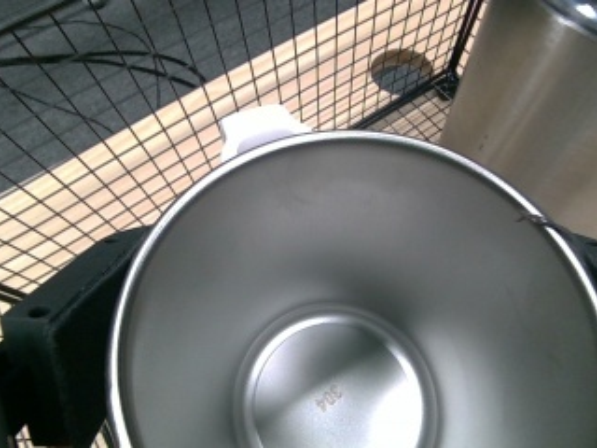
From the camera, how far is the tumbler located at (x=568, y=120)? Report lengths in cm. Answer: 11.6
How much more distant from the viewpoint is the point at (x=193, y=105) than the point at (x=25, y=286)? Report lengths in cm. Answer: 5.4
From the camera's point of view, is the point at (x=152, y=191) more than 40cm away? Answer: No
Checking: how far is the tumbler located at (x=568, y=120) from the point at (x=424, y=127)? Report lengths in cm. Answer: 18.1
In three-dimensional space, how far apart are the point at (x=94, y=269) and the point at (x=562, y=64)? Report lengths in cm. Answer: 12.5
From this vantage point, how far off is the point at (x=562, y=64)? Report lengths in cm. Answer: 10.7
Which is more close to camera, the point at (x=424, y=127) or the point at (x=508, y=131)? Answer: point at (x=508, y=131)
